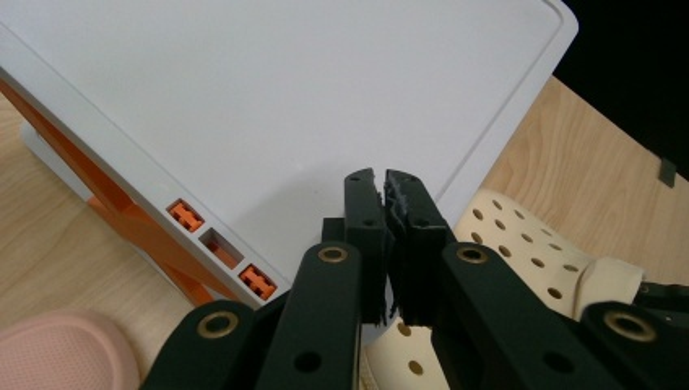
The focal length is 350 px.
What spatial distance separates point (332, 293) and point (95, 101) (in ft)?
0.319

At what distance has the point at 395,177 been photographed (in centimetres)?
9.7

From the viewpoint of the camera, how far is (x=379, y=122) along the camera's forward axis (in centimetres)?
13.5

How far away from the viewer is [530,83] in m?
0.170

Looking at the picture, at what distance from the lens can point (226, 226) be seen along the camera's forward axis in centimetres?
10.0

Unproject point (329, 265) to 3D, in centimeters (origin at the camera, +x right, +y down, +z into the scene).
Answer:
(-0.3, 1.4, 6.9)

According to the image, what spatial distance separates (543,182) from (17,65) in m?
0.427

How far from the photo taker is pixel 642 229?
399 millimetres

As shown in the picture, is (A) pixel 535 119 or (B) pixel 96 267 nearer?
(B) pixel 96 267

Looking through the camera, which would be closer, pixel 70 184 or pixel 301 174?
pixel 301 174

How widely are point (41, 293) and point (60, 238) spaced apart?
0.037 m

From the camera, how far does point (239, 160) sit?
0.367 ft

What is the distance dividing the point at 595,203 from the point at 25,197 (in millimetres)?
528

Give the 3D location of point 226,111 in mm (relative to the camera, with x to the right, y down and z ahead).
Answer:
(-40, -28, 118)

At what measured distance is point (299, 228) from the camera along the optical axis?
107mm

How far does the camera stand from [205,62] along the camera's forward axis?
0.124 metres

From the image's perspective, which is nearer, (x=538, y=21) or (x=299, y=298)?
(x=299, y=298)
